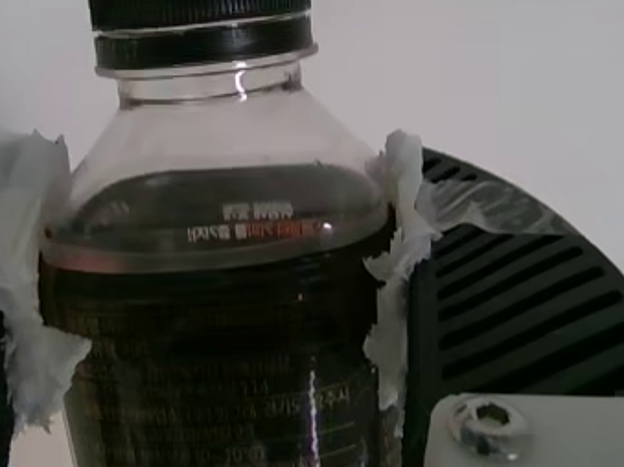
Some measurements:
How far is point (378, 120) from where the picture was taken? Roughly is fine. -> 649 mm
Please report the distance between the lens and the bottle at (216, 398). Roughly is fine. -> 100 mm
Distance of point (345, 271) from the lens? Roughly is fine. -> 101 mm
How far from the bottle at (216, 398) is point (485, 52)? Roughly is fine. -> 539 mm
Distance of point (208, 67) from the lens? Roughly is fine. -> 105 mm
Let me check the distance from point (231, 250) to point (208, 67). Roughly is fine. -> 29 mm
